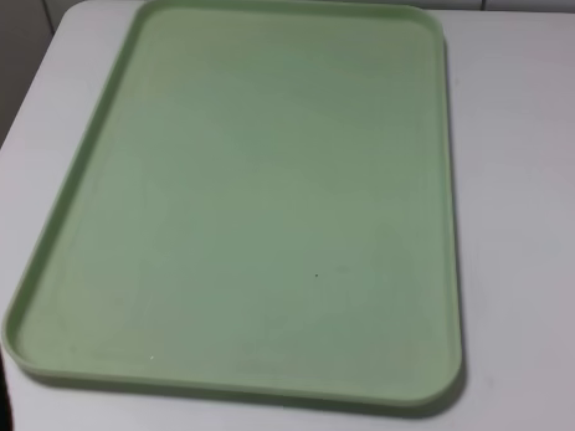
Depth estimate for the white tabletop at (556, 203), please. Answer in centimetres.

about 52.3 centimetres

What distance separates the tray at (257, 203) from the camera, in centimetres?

about 52.3 centimetres

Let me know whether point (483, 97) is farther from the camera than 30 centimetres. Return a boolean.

true

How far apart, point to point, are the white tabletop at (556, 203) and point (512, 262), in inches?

about 2.6 inches

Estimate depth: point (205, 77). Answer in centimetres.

about 61.2 centimetres

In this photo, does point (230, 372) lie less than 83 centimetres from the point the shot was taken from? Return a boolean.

true

